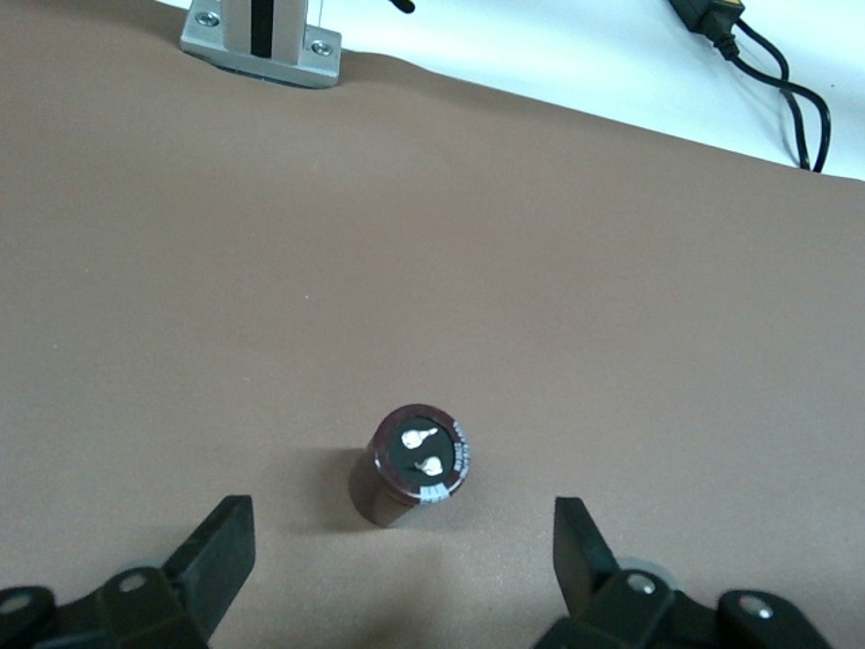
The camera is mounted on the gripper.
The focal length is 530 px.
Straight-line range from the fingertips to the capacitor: 3 cm.
